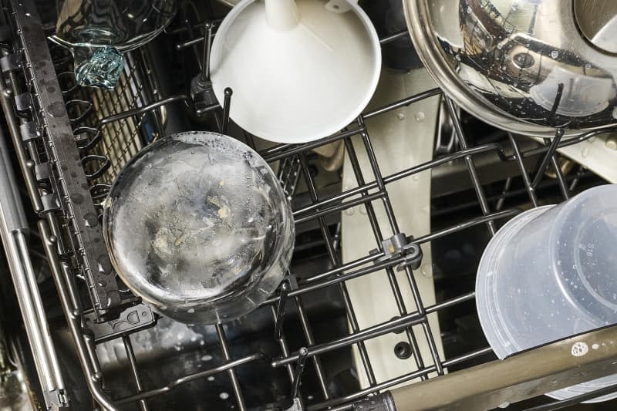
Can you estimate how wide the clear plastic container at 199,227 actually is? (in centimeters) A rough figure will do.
About 10 centimeters across.
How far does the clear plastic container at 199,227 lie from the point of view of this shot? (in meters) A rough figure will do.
The clear plastic container at 199,227 sits about 0.53 meters away.
